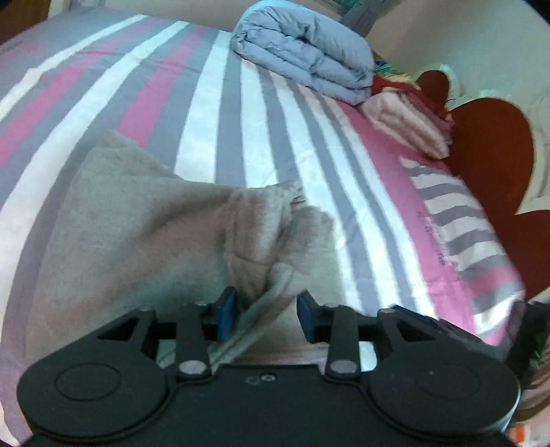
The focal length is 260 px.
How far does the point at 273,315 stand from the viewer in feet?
0.462

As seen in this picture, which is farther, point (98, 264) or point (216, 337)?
point (98, 264)

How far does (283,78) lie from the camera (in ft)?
2.302

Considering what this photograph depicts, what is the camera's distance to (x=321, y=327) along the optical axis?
96mm

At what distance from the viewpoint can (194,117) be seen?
37.0 cm

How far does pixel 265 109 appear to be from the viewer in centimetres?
49.6

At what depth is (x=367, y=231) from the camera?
1.344 ft

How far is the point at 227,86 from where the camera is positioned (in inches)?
19.35

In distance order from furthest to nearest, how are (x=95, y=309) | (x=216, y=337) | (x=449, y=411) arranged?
(x=95, y=309), (x=216, y=337), (x=449, y=411)

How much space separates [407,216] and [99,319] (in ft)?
2.017

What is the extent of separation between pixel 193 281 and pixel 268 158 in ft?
0.903

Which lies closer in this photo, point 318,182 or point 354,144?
point 318,182

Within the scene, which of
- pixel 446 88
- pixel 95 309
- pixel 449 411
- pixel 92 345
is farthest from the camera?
pixel 446 88

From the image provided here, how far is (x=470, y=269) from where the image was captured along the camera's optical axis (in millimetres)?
565

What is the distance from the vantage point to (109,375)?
49 millimetres

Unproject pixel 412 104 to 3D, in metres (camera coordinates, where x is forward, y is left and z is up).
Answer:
(0.795, -0.585, 0.519)

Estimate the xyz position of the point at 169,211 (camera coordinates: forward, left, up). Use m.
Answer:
(0.185, 0.074, 0.017)

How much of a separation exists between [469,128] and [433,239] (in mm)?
824

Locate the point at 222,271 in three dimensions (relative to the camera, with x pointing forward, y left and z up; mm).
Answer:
(179, 31, -27)

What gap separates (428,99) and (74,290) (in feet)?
4.107

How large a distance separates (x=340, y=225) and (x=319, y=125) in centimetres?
32.9

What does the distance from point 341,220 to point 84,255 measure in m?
0.349

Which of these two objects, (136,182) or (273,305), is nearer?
(273,305)
